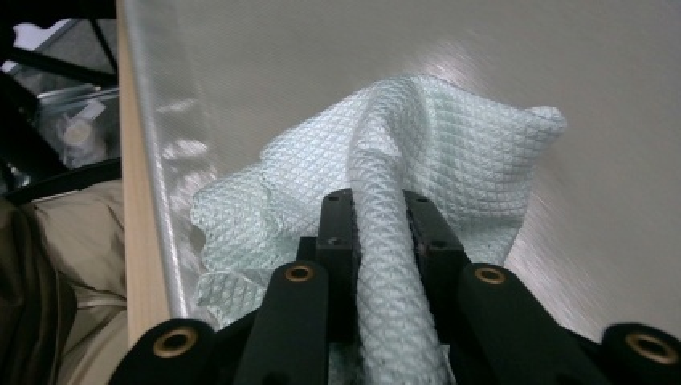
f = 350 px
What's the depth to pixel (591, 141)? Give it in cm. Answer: Roughly 33.7 cm.
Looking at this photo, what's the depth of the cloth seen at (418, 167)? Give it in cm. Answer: Somewhere near 16.0 cm.
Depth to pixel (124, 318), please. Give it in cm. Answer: About 38.5 cm.
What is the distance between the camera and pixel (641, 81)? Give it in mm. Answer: It's 364 mm away.
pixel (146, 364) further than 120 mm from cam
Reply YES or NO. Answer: NO
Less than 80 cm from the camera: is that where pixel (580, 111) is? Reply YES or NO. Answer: YES
